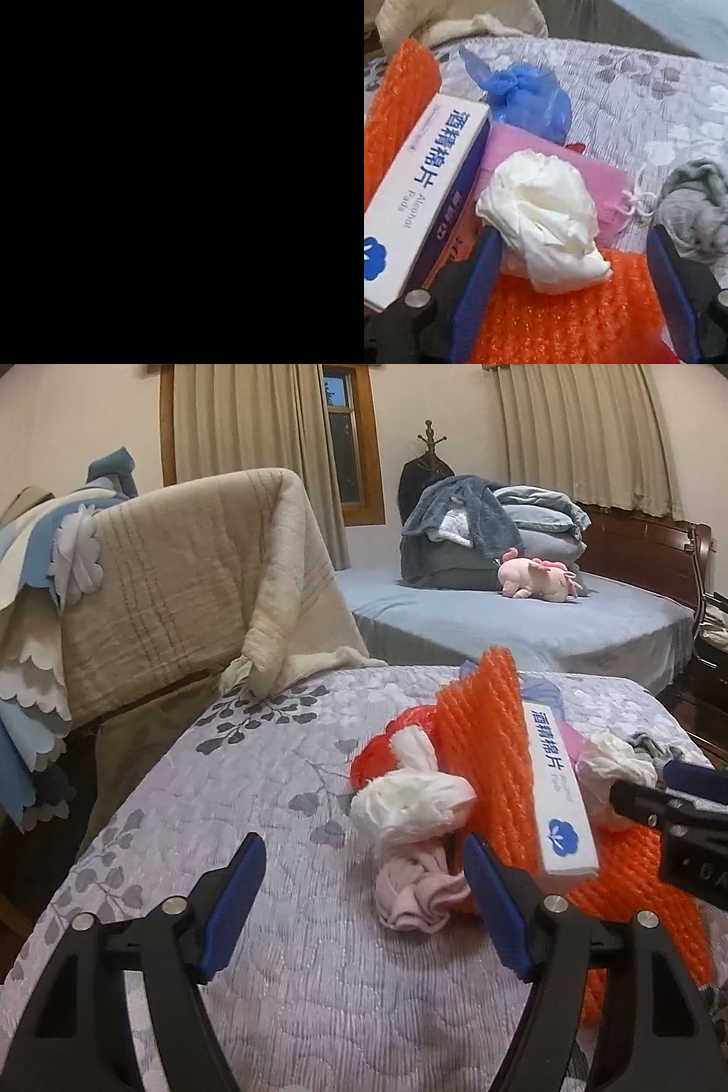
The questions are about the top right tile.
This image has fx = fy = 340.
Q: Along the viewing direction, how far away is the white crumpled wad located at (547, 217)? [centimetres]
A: 11.6
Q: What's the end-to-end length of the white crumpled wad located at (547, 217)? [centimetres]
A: 5.9
